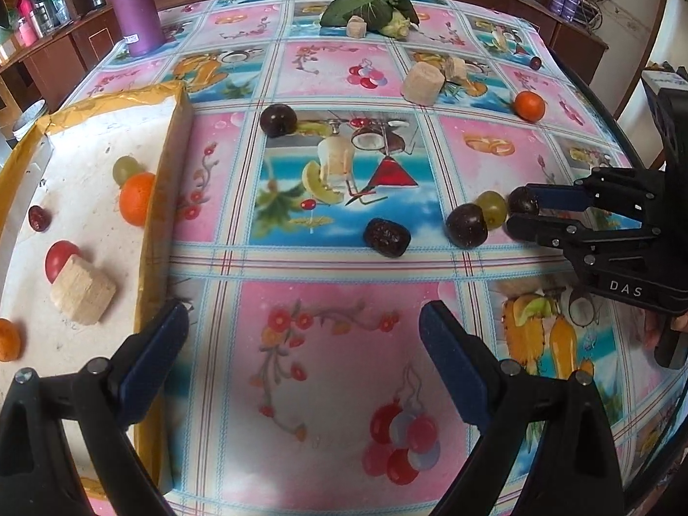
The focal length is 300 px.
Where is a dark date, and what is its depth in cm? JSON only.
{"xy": [387, 237], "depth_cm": 15.6}
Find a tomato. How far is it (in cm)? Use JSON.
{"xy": [59, 260], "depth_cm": 14.4}
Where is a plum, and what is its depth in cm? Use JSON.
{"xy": [277, 119], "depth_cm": 20.9}
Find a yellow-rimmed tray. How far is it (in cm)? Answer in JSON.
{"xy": [161, 195], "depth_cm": 15.9}
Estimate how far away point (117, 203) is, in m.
0.197
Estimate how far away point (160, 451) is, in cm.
9.6
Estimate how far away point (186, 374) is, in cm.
13.3
